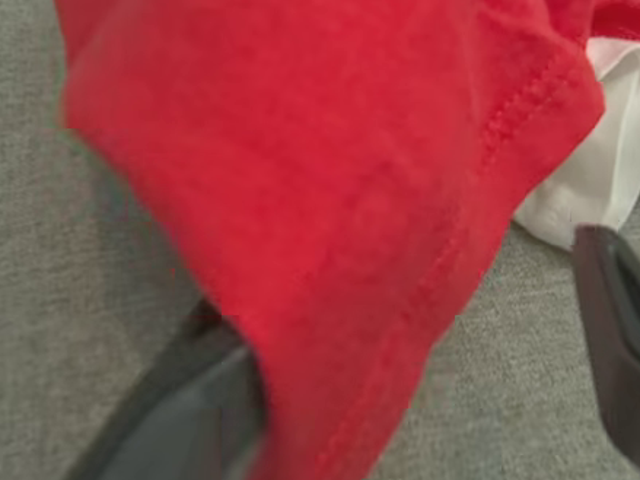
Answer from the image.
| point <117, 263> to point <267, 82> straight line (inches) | 3 |
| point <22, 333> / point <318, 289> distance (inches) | 3 |
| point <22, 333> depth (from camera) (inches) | 6 |
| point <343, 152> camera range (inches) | 4 |
